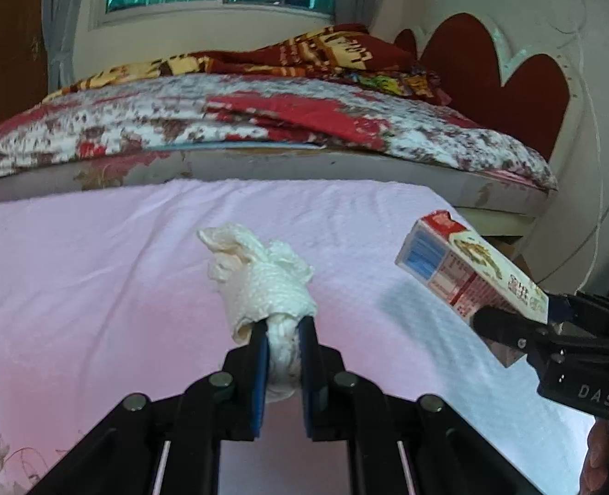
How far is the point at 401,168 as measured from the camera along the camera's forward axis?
51.2 centimetres

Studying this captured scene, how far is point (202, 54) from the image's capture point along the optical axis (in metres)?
1.12

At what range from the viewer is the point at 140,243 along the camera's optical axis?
267mm

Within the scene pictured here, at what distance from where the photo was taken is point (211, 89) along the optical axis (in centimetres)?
58.4

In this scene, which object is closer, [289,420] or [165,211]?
[289,420]

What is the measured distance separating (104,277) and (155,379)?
0.12 meters

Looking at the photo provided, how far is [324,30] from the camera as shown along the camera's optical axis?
1262 mm

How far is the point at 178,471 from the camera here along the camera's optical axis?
38mm

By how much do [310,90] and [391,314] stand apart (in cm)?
68.4

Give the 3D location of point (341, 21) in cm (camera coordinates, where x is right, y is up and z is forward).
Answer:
(27.3, 148.0, 139.7)

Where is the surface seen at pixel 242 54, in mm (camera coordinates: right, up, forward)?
(-293, 977, 1153)

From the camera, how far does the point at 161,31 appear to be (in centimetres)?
118.8

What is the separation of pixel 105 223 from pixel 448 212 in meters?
0.36

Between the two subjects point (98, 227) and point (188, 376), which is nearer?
point (188, 376)

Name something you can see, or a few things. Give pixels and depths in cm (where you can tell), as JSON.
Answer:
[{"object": "crumpled white paper towel", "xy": [266, 283], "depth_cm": 11.6}, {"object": "pink tablecloth", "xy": [60, 289], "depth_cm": 19.6}, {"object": "floral cover", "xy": [244, 120], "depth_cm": 41.7}, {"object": "red headboard", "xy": [497, 77]}, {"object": "carton", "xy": [470, 269], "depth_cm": 14.2}]

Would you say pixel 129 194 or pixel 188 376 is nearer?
pixel 188 376

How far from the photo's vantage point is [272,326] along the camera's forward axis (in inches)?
4.11

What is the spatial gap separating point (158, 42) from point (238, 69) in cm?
83.3
